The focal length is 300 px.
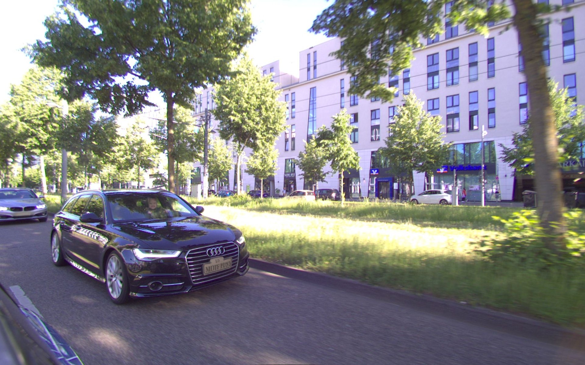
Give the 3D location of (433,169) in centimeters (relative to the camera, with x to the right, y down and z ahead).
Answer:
(1213, -94, 2533)

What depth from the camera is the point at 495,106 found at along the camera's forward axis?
113 ft

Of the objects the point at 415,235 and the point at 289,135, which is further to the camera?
the point at 289,135

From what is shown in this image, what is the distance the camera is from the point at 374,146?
4407 cm

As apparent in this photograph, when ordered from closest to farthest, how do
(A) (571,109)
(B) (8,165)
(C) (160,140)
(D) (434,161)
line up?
(A) (571,109) < (D) (434,161) < (C) (160,140) < (B) (8,165)

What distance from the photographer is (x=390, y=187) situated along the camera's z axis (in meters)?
46.5

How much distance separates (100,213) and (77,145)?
1286 centimetres

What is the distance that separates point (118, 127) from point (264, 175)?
22147 millimetres

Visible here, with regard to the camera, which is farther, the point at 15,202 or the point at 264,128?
the point at 264,128

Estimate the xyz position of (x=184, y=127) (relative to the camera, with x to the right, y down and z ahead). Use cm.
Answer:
(-1063, -542, 3127)

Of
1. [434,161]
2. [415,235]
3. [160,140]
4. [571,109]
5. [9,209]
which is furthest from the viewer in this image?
[160,140]

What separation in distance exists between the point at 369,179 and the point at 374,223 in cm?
3348

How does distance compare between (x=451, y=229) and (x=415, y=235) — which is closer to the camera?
(x=415, y=235)

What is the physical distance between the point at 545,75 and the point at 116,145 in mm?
18531

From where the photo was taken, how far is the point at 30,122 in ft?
70.7

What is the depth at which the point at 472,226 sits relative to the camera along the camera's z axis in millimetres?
11547

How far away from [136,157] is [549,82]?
4059 centimetres

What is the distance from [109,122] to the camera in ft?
57.8

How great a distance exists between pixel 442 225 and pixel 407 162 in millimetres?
19775

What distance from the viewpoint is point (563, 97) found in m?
21.2

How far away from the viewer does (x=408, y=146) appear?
2881 cm

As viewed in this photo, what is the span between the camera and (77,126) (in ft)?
52.6

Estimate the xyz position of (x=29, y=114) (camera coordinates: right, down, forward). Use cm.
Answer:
(-1805, -458, 2122)
